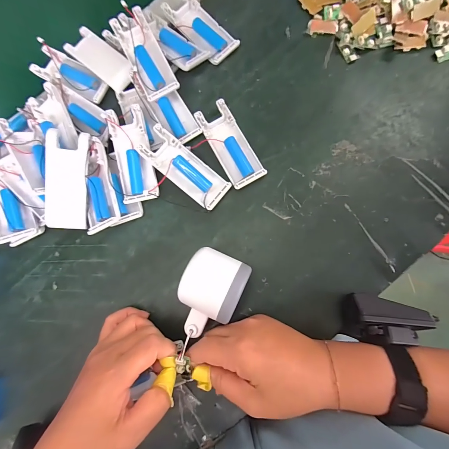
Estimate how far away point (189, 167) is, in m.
0.277
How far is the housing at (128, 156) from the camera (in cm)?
29.0
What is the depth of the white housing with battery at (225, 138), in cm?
29.4
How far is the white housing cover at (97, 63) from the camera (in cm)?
31.9
